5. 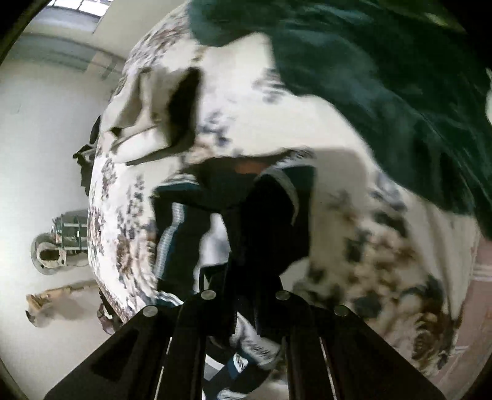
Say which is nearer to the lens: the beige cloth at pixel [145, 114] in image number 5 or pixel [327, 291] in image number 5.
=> Pixel [327, 291] in image number 5 sits closer.
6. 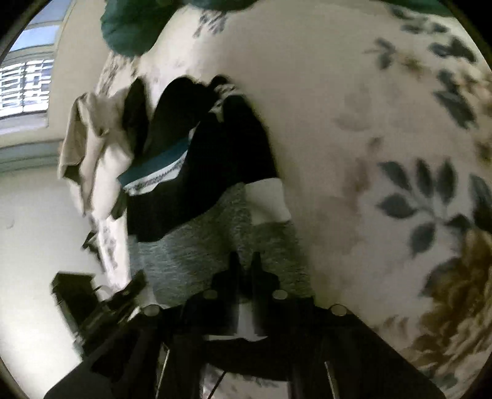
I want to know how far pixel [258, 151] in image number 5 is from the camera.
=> Its depth is about 24.9 cm.
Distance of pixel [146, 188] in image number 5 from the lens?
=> Estimated at 40.7 cm.
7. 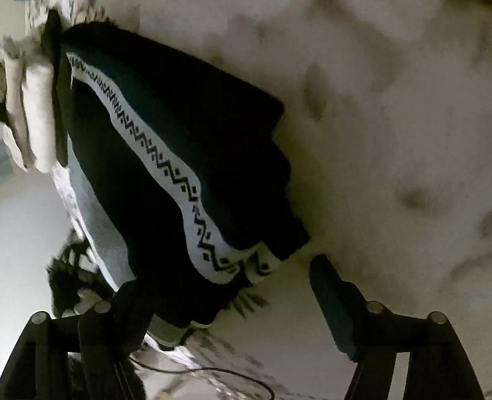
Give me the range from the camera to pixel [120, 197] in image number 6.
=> The depth is 34.5 cm.
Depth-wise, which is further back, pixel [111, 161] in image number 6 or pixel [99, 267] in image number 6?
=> That's pixel [99, 267] in image number 6.
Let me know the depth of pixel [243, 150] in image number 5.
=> It's 26.1 cm away.
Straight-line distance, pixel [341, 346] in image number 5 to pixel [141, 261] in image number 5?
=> They're about 48.6 cm apart.
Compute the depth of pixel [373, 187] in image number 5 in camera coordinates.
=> Depth: 16.9 cm.
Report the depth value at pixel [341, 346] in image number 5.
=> It's roughly 4.9 cm from the lens.
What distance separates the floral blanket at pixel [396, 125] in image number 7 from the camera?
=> About 7.4 cm from the camera.
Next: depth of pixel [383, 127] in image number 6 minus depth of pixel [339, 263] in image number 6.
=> About -3.2 cm.
